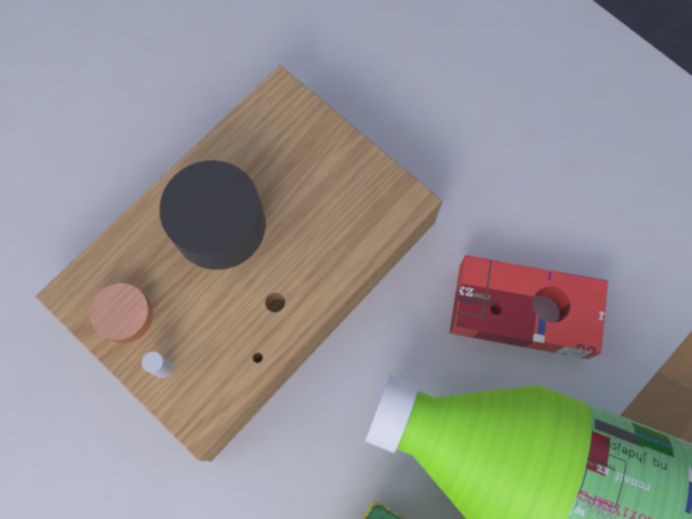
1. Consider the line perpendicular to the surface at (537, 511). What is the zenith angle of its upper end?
roughly 28°
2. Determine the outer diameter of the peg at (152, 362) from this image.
roughly 0.009 m
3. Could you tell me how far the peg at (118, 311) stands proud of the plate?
roughly 0.009 m
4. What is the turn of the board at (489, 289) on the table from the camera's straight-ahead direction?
roughly 78°
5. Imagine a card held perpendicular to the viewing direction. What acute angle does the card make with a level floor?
roughly 16°
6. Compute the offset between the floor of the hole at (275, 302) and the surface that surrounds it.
roughly 0.013 m
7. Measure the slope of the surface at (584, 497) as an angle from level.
roughly 8°
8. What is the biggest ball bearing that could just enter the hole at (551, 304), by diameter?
roughly 0.017 m
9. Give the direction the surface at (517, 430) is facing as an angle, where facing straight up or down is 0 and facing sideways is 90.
roughly 33°
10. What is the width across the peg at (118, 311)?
roughly 0.025 m
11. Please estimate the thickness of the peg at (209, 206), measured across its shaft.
roughly 0.043 m
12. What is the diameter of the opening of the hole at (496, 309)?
roughly 0.005 m
